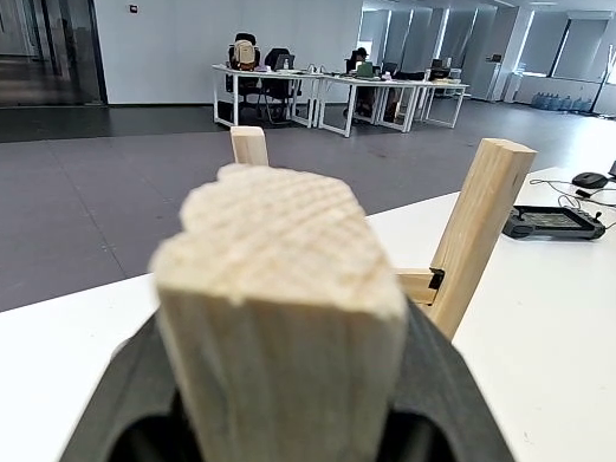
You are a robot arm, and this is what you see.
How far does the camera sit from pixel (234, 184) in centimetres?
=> approx. 7.4 centimeters
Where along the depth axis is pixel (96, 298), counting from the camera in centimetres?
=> approx. 42.1 centimeters
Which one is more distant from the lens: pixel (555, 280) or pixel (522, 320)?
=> pixel (555, 280)
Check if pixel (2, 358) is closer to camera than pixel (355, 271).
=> no
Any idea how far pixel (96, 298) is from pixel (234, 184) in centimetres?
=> approx. 42.8 centimeters
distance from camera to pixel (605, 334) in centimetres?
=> approx. 44.9 centimeters
